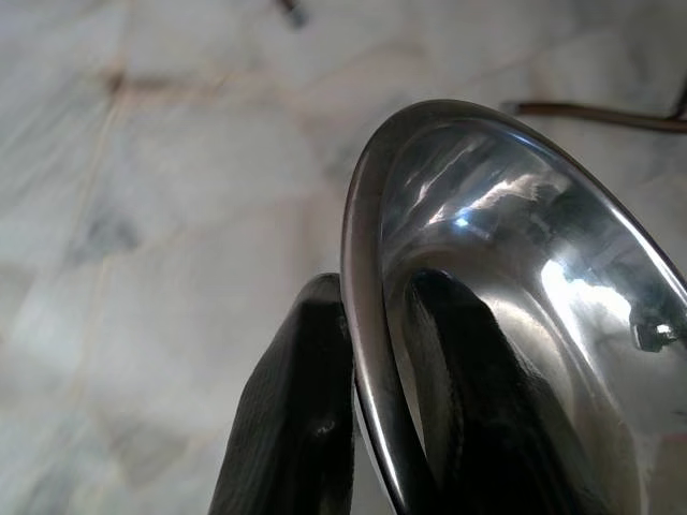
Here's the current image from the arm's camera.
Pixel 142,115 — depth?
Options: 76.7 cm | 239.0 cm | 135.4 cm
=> 76.7 cm
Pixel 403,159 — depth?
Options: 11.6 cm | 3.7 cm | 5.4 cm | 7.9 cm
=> 11.6 cm
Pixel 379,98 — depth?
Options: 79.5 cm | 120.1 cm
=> 79.5 cm
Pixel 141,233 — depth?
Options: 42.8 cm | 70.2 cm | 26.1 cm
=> 70.2 cm
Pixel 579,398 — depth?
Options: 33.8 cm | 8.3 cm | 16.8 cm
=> 16.8 cm
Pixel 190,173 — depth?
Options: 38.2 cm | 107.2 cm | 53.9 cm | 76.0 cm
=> 76.0 cm
